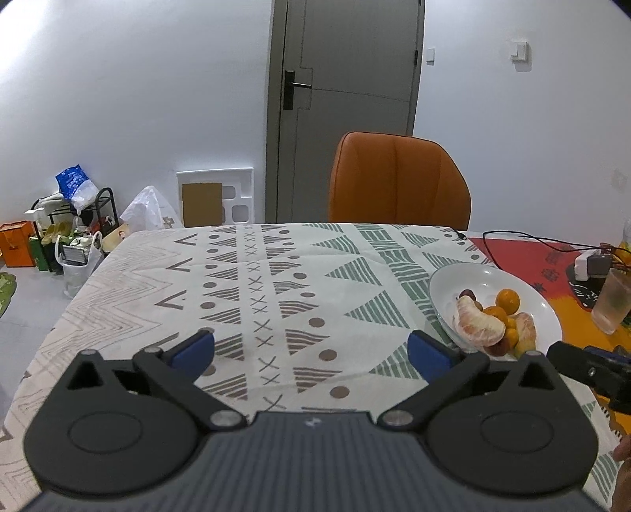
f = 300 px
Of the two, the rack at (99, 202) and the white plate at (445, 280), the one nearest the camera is the white plate.
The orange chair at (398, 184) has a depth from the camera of 82.4 cm.
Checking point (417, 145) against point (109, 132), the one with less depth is point (417, 145).
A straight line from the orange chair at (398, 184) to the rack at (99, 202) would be 163.2 cm long.
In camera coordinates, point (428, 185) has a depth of 82.4 cm.
